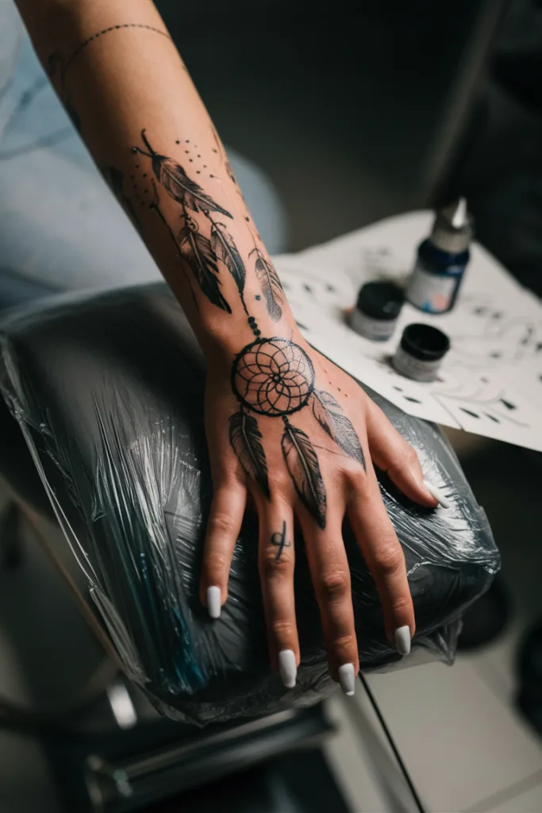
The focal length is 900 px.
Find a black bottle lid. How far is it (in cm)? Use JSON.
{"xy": [424, 342], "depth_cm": 65.9}
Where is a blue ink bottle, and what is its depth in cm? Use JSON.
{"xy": [441, 261], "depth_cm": 73.4}
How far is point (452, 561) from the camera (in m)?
0.561
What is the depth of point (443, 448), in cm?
60.5
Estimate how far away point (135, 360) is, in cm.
57.5
